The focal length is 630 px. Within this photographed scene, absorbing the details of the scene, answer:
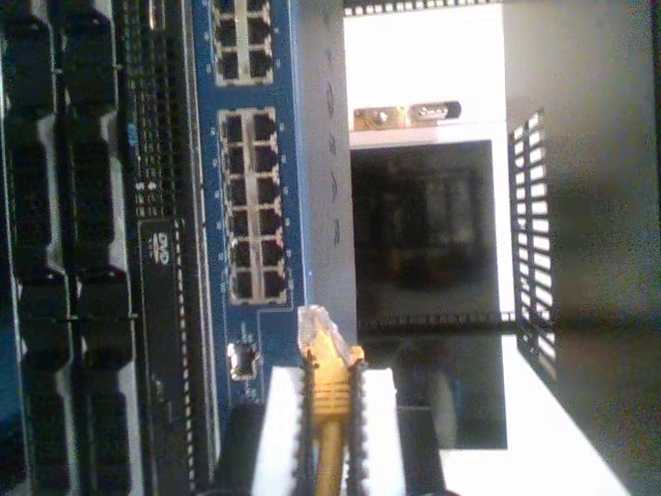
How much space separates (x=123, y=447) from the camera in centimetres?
27.8

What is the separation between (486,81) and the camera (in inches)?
33.08

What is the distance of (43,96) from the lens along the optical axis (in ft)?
0.891

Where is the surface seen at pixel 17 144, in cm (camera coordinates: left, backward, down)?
(13.8, -27.2, -4.4)

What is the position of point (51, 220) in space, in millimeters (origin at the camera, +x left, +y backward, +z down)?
(123, -272, -11)

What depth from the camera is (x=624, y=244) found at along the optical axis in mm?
330

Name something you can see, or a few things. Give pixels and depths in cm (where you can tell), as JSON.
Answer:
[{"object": "blue switch", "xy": [271, 195], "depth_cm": 27.9}, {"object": "cable", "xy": [327, 408]}]

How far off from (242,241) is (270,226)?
0.047ft

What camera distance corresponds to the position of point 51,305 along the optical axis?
0.276m

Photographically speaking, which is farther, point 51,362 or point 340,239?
point 340,239

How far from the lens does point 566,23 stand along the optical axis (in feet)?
1.401

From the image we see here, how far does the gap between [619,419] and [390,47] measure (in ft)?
2.079

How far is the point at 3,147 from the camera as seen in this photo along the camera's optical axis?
0.896 ft

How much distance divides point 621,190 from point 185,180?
22.2 cm

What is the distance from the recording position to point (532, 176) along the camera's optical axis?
546mm

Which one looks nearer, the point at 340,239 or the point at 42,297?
the point at 42,297

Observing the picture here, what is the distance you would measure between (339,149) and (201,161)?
0.138 meters

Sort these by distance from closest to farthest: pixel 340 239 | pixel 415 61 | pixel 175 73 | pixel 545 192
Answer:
1. pixel 175 73
2. pixel 340 239
3. pixel 545 192
4. pixel 415 61
